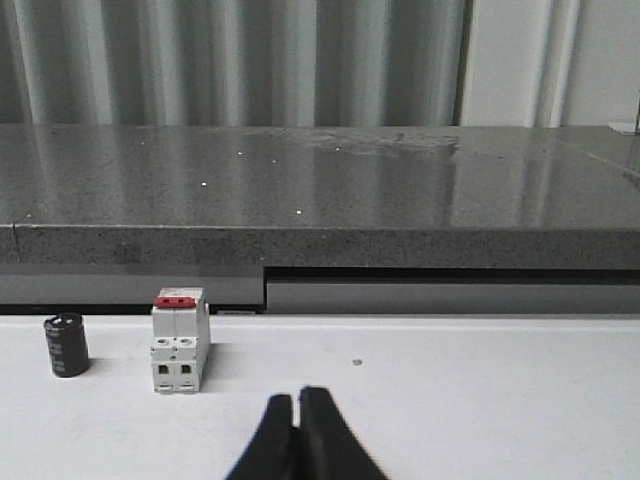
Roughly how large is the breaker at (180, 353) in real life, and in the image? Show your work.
Real size ~ 8.3 cm
Edges: (180, 288), (180, 391)
Size in the image = 391 - 288 = 103 px
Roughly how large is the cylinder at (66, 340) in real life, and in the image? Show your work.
Real size ~ 5.3 cm
Edges: (61, 313), (73, 376)
Size in the image = sqrt((73 - 61)**2 + (376 - 313)**2) = 64 px
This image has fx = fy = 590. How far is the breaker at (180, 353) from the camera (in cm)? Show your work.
Depth = focal length * real size / size in the image = 590 * 8.3 / 103 = 47.5 cm
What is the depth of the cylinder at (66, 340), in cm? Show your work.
Depth = focal length * real size / size in the image = 590 * 5.3 / 64 = 48.9 cm
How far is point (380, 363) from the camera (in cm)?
51.3
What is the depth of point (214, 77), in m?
1.086
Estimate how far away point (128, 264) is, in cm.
56.1
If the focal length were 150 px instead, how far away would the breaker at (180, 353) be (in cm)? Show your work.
Depth = focal length * real size / size in the image = 150 * 8.3 / 103 = 12.1 cm
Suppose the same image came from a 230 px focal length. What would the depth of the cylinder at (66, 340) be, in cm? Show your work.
Depth = focal length * real size / size in the image = 230 * 5.3 / 64 = 19.0 cm
